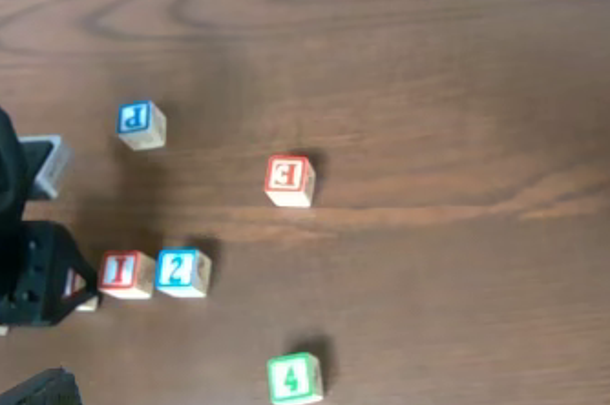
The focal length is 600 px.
the blue-faced cube real width (cm):
4
camera-to-blue-faced cube distance (cm):
50
